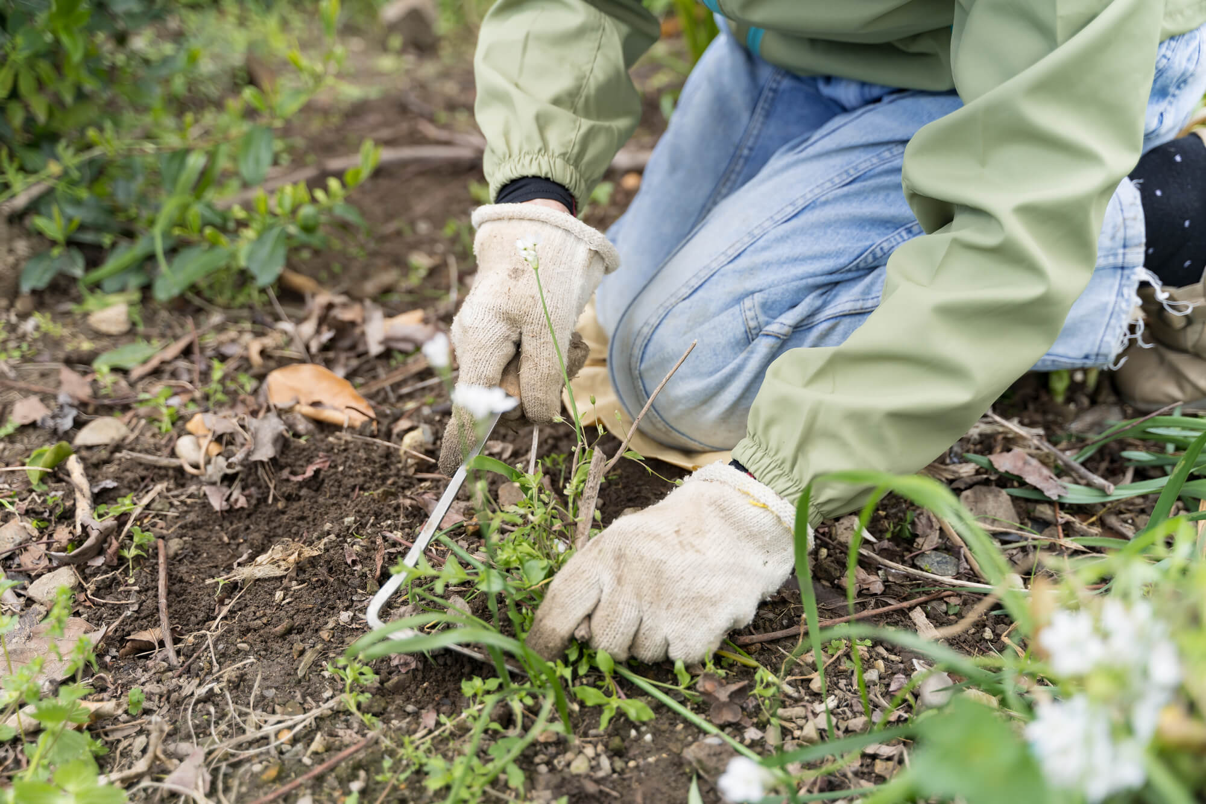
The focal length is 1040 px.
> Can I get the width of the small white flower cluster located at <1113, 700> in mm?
40 millimetres wide.
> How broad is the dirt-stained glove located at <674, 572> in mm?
Just about 89 millimetres.
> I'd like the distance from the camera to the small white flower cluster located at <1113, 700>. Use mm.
Maybe 373 millimetres.
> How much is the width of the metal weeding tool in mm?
About 103 millimetres.
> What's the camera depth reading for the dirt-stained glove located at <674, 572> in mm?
The depth is 589 millimetres.
